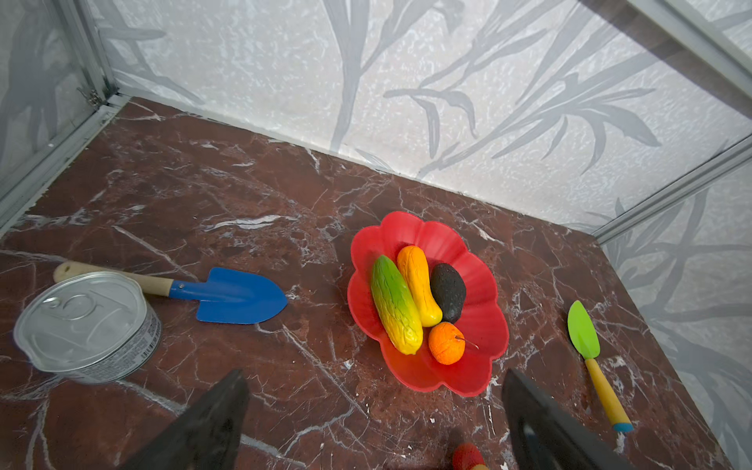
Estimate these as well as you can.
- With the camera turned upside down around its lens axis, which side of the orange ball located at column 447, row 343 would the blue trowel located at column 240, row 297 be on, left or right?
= right
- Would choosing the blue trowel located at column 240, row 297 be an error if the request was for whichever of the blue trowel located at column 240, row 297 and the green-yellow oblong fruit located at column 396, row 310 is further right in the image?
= yes
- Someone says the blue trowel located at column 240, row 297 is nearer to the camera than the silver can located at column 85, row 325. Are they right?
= no
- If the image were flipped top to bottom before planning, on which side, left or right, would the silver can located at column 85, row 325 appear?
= left
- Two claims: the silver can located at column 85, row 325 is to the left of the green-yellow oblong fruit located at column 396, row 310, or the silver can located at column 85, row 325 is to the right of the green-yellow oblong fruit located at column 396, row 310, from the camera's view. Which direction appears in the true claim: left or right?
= left
